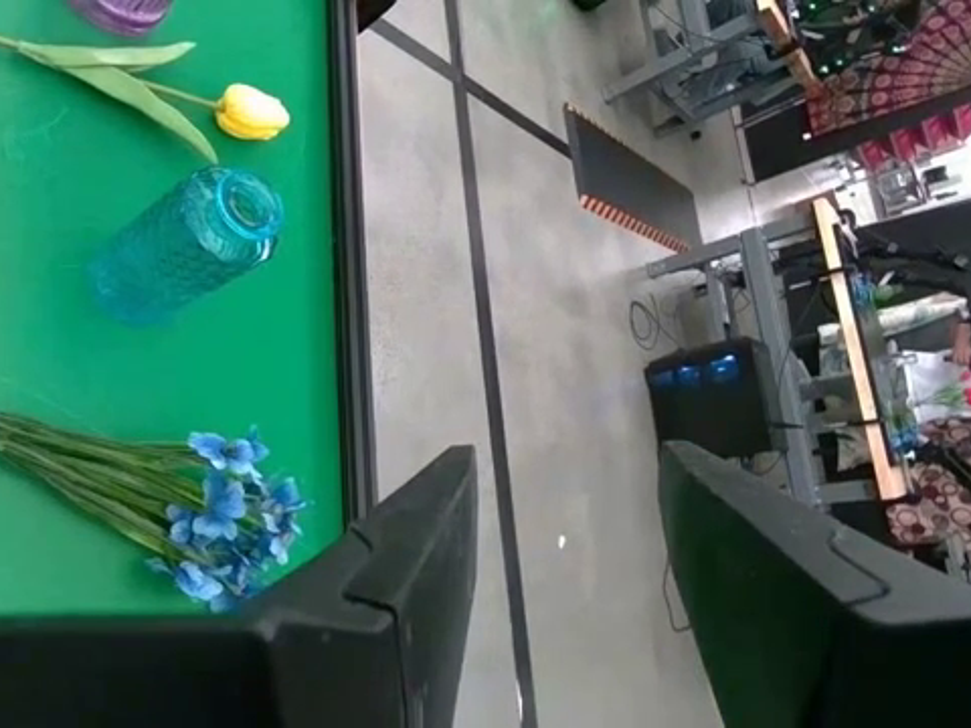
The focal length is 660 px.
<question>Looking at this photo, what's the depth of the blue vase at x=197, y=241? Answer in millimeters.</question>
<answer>Looks like 316 millimeters.</answer>
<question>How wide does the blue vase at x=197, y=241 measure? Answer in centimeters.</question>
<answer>Around 5.0 centimeters, I'd say.</answer>
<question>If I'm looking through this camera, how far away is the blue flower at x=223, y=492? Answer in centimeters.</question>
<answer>I'd estimate 37.1 centimeters.</answer>
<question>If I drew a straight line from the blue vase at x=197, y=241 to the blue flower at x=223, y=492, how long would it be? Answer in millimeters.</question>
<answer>They're about 144 millimeters apart.</answer>
